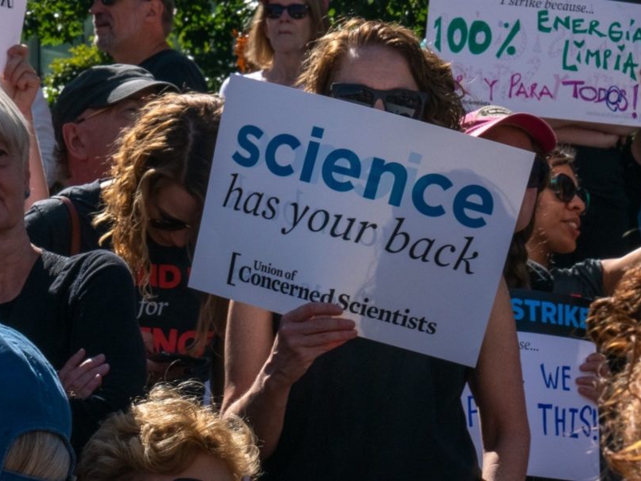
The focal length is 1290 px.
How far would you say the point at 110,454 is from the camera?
2.44 m

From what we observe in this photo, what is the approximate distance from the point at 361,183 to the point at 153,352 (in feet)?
3.19

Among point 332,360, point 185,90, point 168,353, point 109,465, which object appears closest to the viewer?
point 109,465

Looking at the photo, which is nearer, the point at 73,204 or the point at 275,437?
the point at 275,437

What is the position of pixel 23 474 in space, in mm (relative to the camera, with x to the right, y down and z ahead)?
(-436, 343, 1892)

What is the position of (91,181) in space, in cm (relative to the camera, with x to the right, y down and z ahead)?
(-82, -21, 463)

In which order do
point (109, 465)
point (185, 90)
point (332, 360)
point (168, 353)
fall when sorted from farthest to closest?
point (185, 90)
point (168, 353)
point (332, 360)
point (109, 465)

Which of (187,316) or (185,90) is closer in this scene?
(187,316)

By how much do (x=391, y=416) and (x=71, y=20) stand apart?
816 centimetres

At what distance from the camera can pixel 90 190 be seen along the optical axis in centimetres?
380

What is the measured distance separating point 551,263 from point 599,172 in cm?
57

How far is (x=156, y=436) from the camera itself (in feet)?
8.05

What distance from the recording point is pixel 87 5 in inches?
399

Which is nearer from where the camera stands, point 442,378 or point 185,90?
point 442,378

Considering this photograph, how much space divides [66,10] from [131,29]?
4.61 metres

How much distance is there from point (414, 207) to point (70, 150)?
7.05ft

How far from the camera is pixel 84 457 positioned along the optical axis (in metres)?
2.47

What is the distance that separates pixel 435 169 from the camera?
2.79 meters

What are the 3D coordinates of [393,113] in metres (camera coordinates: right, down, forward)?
(0.16, -0.28, 2.88)

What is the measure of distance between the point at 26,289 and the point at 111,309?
219mm

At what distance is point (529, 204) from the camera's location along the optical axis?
372 centimetres

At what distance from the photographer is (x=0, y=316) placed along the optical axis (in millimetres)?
2877

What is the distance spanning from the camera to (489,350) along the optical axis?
9.61 ft
